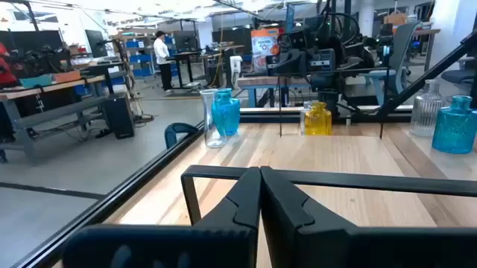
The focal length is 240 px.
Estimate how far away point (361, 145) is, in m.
0.455
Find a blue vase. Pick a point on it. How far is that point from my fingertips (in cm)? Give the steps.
Where the fingertips would meet: pixel (262, 178), depth ≈ 11.0 cm
Blue vase: pixel (456, 125), depth ≈ 47.1 cm
Forward = object depth - fingertip depth = 47.1 - 11.0 = 36.1 cm
Right of the fingertips ≈ 41.7 cm
Down from the fingertips ≈ -4.1 cm
Straight-line distance = √(forward² + right² + down²) = √(36.1² + 41.7² + (-4.1)²) = 55.3 cm
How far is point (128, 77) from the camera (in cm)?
506.4
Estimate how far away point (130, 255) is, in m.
0.036
